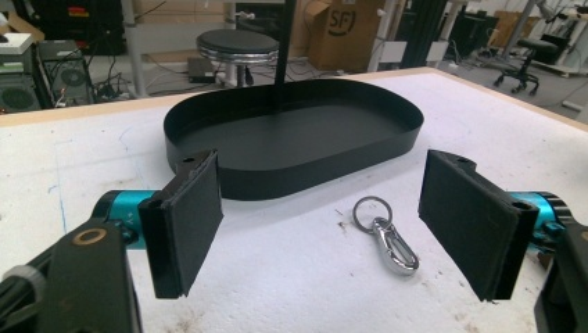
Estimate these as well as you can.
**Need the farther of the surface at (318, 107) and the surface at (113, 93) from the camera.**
surface at (113, 93)

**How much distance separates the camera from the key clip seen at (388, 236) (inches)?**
8.8

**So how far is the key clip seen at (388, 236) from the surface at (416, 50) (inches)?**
51.8

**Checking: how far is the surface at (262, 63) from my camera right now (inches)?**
42.7

